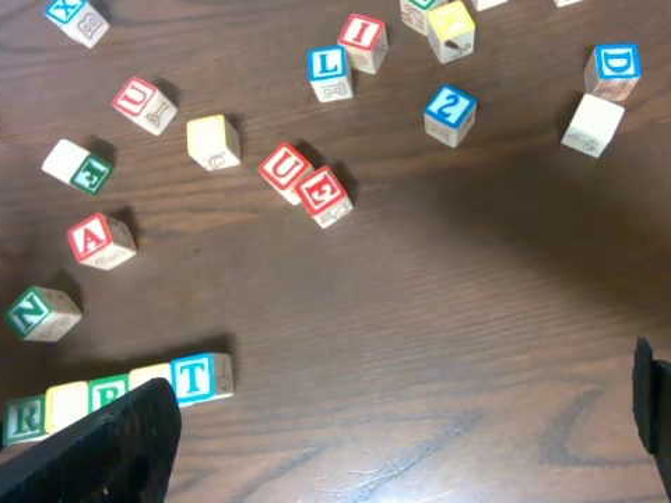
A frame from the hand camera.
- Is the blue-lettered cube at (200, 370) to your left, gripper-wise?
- yes
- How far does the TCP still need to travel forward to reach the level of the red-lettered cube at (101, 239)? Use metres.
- Roughly 0.236 metres ahead of the tips.
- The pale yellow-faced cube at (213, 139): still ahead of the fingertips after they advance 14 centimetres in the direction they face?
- yes
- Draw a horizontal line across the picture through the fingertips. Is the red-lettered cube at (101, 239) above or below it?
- In the picture, the red-lettered cube at (101, 239) is above the fingertips.
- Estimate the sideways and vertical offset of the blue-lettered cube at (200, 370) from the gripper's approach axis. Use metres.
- You'd move 0.135 metres left and 0.130 metres down.
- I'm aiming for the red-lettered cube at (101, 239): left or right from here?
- From what I can see, left.
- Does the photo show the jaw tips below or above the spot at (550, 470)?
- In the photo, the jaw tips are above the spot at (550, 470).
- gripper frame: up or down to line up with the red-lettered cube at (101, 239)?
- The gripper should go down.
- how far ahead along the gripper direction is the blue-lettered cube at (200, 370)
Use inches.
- 6.7 inches along the approach axis.
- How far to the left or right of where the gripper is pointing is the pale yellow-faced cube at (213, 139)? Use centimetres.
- Looks like 14.6 centimetres left.
